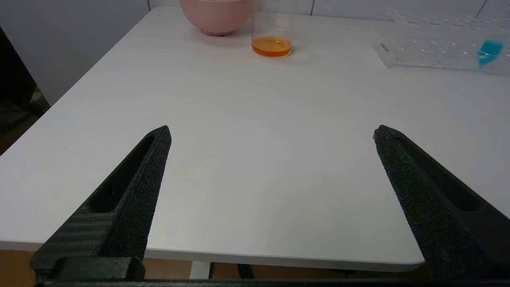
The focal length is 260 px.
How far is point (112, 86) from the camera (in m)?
0.373
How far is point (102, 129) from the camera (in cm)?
30.8
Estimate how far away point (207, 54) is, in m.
0.453
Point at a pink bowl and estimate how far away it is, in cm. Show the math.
Position in the image: (218, 16)
Edges: (187, 17), (247, 17)
Apparent size = 247 − 187 = 60 px
Real size ≈ 11.4 cm
Depth = focal length × real size / apparent size = 260 × 11.4 / 60 = 49.4 cm
